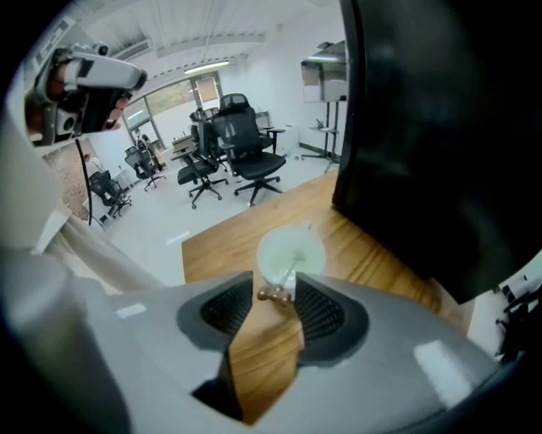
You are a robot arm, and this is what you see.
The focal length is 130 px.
farther from camera: the spot at 163,146 or the spot at 250,190? the spot at 163,146
Which is farther out, the spot at 349,147 or the spot at 166,263? the spot at 166,263
How far from the camera would you say the spot at 166,130 is in meters? 3.01 metres
How far into the scene is the spot at 288,130, counting from the camera in meters? 2.40 metres
Would the spot at 323,116 be more than 1 metre from the camera in this shot? yep
